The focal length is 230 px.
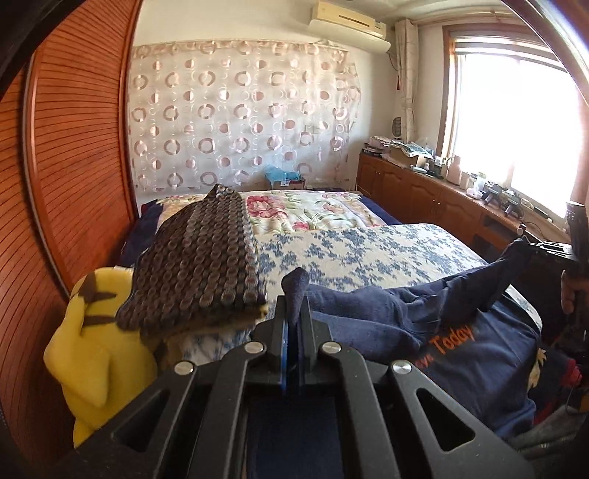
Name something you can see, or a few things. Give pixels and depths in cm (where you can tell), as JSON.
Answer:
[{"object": "folded brown patterned blanket", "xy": [205, 265], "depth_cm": 27.5}, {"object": "yellow plush toy", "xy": [96, 350]}, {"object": "navy T-shirt", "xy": [460, 353]}, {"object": "wooden wardrobe", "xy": [74, 147]}]

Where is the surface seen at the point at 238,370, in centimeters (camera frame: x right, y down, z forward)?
(-1.7, 3.9, 6.2)

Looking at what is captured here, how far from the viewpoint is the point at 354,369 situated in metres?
0.062

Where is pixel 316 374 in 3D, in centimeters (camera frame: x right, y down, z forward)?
(0.8, 4.2, 6.4)

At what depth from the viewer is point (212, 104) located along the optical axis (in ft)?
5.190

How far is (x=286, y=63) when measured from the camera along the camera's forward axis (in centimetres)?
155.5

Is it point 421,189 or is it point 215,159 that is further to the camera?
point 215,159

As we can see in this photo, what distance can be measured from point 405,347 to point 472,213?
1511 mm

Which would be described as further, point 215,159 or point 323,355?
point 215,159

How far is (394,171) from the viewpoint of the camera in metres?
1.828

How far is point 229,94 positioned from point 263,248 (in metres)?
1.801

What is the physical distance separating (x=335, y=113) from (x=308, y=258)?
6.620ft

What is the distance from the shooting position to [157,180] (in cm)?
175.3

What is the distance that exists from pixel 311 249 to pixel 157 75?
2.041m

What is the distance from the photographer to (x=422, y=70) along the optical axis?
147.3cm

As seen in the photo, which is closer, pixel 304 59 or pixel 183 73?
pixel 183 73

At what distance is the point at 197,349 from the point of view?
236mm

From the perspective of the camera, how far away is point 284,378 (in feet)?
0.208
